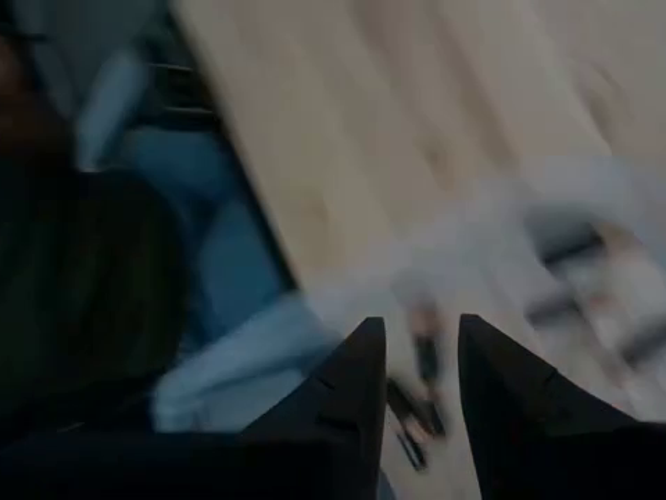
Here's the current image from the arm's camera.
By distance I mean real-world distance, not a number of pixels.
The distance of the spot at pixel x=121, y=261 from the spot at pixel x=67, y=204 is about 99 mm.
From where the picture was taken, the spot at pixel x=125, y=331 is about 625 mm away.
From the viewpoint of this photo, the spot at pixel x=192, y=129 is 380 mm away.
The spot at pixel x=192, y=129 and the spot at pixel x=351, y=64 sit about 153 mm from each other.
